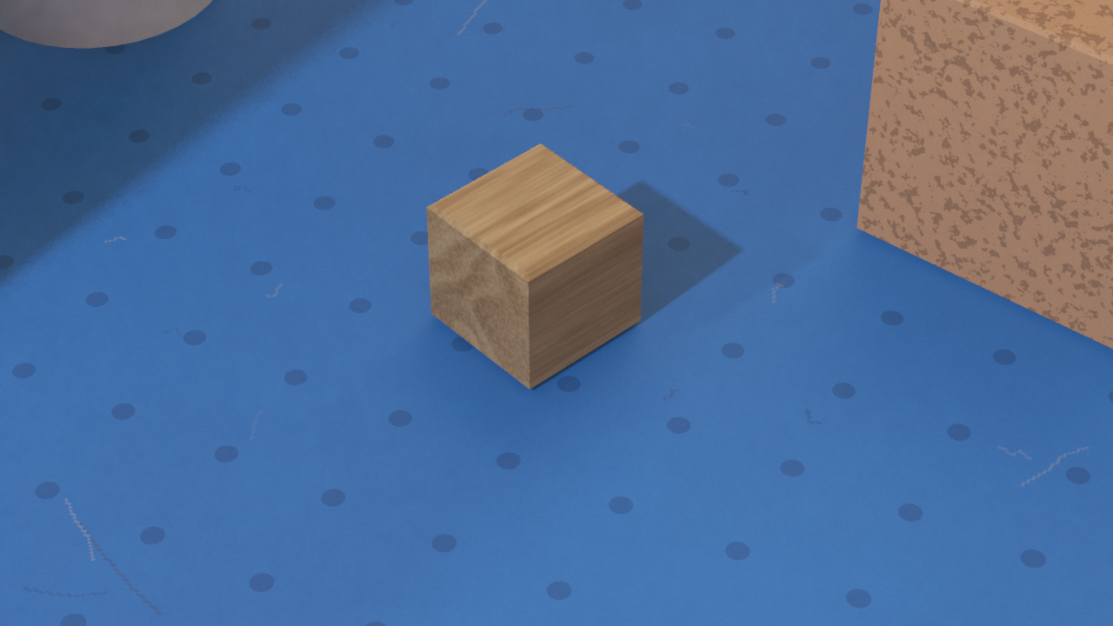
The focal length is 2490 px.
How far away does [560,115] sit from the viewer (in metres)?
0.476

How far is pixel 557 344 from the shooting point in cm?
41.8

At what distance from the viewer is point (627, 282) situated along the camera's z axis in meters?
0.422

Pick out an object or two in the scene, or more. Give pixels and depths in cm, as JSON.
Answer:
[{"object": "block", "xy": [535, 264], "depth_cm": 40.5}]

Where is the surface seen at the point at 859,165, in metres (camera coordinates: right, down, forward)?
(0.056, -0.027, 0.465)

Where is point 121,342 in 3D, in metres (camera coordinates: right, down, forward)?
(-0.075, 0.005, 0.429)

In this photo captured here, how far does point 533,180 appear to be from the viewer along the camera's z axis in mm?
421

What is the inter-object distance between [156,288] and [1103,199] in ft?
0.537

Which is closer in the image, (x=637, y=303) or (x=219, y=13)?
(x=637, y=303)

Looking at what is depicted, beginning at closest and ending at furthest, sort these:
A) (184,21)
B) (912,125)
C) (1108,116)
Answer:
(1108,116)
(912,125)
(184,21)

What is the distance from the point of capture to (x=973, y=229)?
1.416ft

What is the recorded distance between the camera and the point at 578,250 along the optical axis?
0.408 meters

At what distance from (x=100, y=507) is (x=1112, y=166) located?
0.566ft

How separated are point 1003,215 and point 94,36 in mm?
183

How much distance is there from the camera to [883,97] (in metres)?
0.428

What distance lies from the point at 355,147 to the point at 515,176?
0.057 metres

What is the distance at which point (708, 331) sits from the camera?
0.431 m

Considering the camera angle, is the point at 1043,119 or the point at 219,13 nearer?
the point at 1043,119
